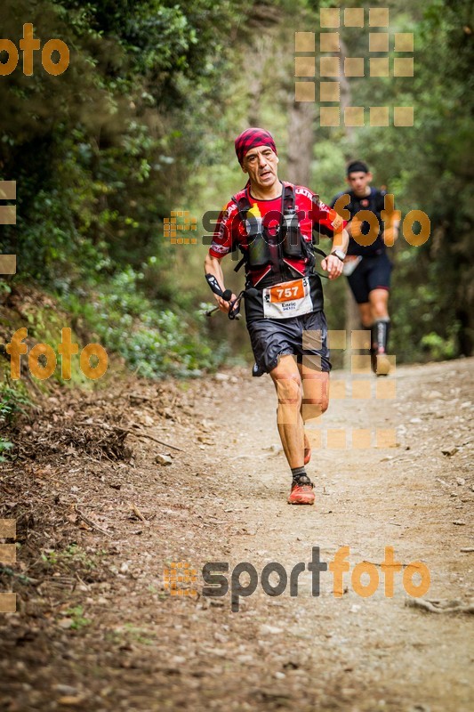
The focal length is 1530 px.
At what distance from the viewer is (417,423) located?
50.6 feet

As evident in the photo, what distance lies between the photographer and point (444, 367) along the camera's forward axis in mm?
23203

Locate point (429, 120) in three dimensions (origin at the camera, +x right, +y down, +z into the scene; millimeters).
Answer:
(5111, -6229, 40562)

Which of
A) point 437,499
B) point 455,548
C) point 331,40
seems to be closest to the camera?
point 455,548

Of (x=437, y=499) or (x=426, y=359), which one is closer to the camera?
(x=437, y=499)

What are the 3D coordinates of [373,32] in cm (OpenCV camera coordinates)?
(440, -1045, 4953)

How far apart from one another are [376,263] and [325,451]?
211 inches

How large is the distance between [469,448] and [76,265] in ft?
28.6

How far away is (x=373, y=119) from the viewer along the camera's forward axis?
46.3 metres

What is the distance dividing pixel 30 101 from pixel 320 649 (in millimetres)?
9219

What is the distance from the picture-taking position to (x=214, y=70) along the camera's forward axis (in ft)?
73.8

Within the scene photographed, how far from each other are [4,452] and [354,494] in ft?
8.46

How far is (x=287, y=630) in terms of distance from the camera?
659 cm

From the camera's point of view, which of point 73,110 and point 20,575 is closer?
point 20,575

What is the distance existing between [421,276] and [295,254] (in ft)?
113

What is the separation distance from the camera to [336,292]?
179ft

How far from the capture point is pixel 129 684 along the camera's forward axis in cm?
531

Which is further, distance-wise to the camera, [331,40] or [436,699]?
[331,40]

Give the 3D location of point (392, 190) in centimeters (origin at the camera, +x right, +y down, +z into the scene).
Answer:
(464, -492, 4569)

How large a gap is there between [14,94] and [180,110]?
11116 millimetres

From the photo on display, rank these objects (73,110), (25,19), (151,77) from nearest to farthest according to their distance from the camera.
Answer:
(25,19), (73,110), (151,77)

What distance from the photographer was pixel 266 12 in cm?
2828

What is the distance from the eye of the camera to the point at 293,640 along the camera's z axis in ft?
21.0
